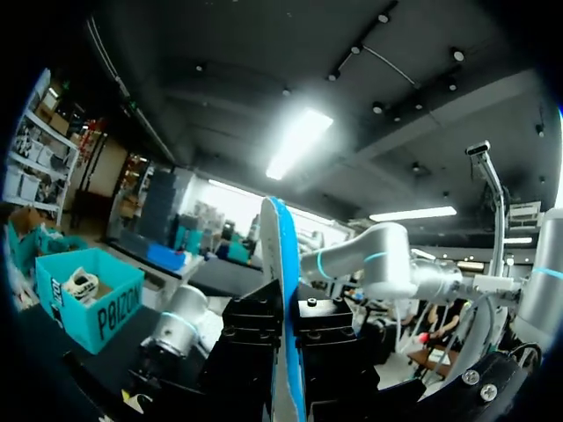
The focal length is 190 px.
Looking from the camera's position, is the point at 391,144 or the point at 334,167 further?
the point at 334,167

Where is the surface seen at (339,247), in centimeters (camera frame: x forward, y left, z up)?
(49.2, -14.4, -8.7)

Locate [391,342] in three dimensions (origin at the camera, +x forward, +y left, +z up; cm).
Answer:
(152.8, -121.9, -146.9)

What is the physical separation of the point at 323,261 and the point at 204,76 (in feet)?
8.854

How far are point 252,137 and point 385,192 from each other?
8.951 ft

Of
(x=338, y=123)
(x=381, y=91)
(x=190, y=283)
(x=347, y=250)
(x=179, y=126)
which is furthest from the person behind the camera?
(x=179, y=126)

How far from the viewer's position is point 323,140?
2.586 meters

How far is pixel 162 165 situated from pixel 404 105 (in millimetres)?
4957

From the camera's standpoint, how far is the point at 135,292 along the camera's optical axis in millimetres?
498

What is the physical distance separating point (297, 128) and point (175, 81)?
2127mm

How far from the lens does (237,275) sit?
6.292 ft

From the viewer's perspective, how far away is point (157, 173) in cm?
187.4

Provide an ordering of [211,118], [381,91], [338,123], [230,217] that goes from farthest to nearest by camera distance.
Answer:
[230,217], [211,118], [338,123], [381,91]

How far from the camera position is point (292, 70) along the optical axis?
1.573 metres

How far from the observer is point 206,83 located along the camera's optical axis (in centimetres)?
196.0

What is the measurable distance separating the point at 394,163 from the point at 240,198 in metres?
3.410

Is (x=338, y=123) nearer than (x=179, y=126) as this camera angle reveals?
Yes

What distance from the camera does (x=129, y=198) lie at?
282.4cm

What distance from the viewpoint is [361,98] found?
1.654 m

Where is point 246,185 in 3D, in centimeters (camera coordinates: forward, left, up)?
(428.6, 94.2, 72.6)

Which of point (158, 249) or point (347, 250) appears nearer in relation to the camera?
point (347, 250)

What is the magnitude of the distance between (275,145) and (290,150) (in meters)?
0.958

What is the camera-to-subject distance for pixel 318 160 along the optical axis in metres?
3.140
